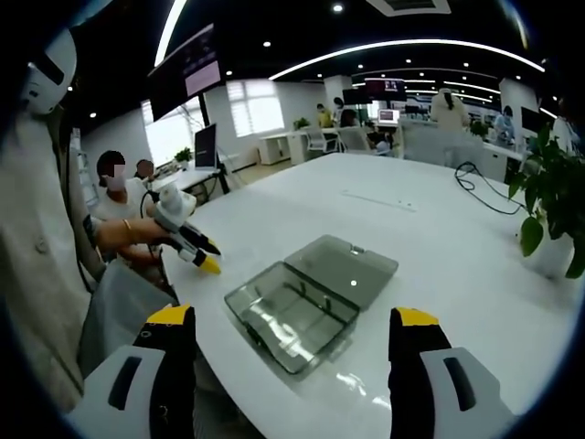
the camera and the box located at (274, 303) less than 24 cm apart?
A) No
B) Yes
A)
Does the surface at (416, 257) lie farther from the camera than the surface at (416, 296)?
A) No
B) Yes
B)
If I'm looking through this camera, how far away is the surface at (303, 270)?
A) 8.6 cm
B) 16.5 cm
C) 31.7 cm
C)
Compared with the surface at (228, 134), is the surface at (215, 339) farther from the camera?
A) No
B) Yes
A)
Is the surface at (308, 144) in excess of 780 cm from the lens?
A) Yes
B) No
B)
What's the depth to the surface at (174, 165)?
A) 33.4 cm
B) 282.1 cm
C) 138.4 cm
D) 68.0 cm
B)
